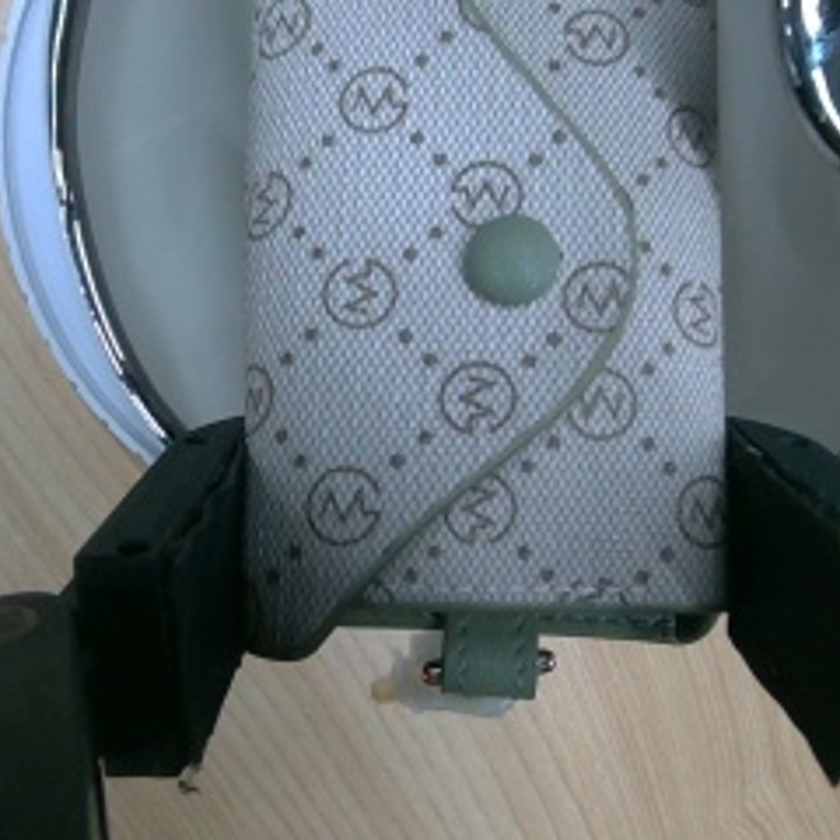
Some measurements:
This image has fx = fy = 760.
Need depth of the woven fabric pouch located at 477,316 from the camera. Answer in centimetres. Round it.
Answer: Maybe 8 cm.
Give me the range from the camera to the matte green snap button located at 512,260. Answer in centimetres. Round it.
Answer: About 8 cm from the camera.
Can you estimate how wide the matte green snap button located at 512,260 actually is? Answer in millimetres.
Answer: About 10 mm, judging by the image.
